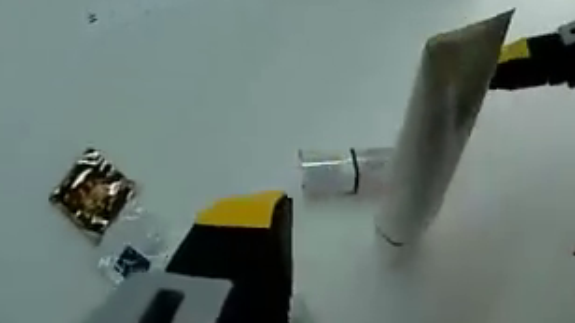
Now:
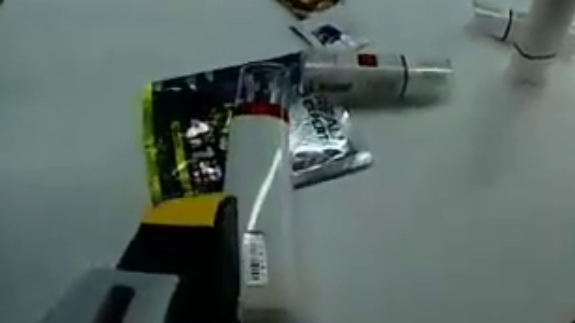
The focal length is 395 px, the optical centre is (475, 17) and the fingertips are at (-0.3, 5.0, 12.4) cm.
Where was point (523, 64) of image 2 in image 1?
[393, 248]
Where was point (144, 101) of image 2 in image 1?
out of view
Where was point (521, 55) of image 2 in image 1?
[389, 241]
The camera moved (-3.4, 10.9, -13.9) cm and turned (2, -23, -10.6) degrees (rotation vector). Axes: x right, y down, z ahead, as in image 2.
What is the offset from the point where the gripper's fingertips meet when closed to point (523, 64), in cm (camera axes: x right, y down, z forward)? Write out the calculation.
In image 1: (393, 248)
Lens distortion: too large to triangulate
Depth ≈ 36.4 cm
Right of the camera = (x − centre x) × depth / focal length = (523 − 475) × 36.4 / 395 = 4.4 cm
Down from the camera = (y − centre y) × depth / focal length = (64 − 17) × 36.4 / 395 = 4.3 cm
Offset = (right, down, depth) − fingertips = (4.4, 4.3, 36.4) − (-0.3, 5.0, 12.4) = (4.7, -0.7, 24.0) cm
Between the fingers? no
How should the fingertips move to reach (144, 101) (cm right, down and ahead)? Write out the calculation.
In image 1: out of view, so can't triangulate
Depth ≈ 21.6 cm
Right of the camera ≈ -25.2 cm
Down from the camera ≈ 6.4 cm
Offset = (right, down, depth) − fingertips = (-25.2, 6.4, 21.6) − (-0.3, 5.0, 12.4) = (-24.9, 1.4, 9.2) cm
Between the fingers? no
